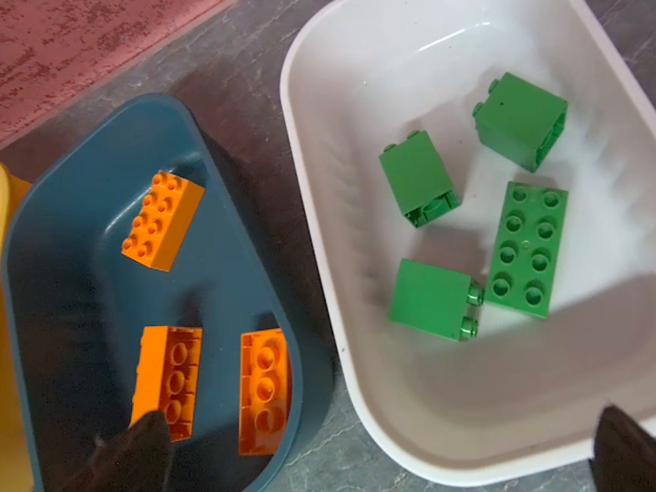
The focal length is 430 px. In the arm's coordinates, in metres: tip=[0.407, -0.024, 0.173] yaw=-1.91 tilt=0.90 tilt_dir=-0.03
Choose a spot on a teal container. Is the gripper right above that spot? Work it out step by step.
Teal container: pixel (86, 298)
Spot straight below the gripper: (473, 401)
Error right in the image: about -0.274 m
Error up in the image: about 0.062 m
Image right, in the arm's axes = (cos(yaw), sin(yaw)) = (cos(-1.91), sin(-1.91)) = (-0.333, -0.943)
Image up, in the arm's axes = (-sin(yaw), cos(yaw)) = (0.943, -0.333)
Move = error right * image right + error up * image up = -0.274 * (-0.333, -0.943) + 0.062 * (0.943, -0.333) = (0.150, 0.238) m
Target = tip + move = (0.407, -0.024) + (0.150, 0.238) = (0.557, 0.214) m
Length of the move = sqrt(0.150^2 + 0.238^2) = 0.281 m
Lined up (within 0.02 m)? 0.281 >= 0.02, so no
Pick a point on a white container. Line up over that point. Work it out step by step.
White container: pixel (432, 18)
Spot straight below the gripper: (473, 401)
Error right in the image: about -0.004 m
Error up in the image: about 0.216 m
Image right, in the arm's axes = (cos(yaw), sin(yaw)) = (cos(-1.91), sin(-1.91)) = (-0.333, -0.943)
Image up, in the arm's axes = (-sin(yaw), cos(yaw)) = (0.943, -0.333)
Move = error right * image right + error up * image up = -0.004 * (-0.333, -0.943) + 0.216 * (0.943, -0.333) = (0.205, -0.068) m
Target = tip + move = (0.407, -0.024) + (0.205, -0.068) = (0.612, -0.092) m
Length of the move = sqrt(0.205^2 + (-0.068)^2) = 0.216 m
Lined up before moving (within 0.02 m)? 0.216 >= 0.02, so no
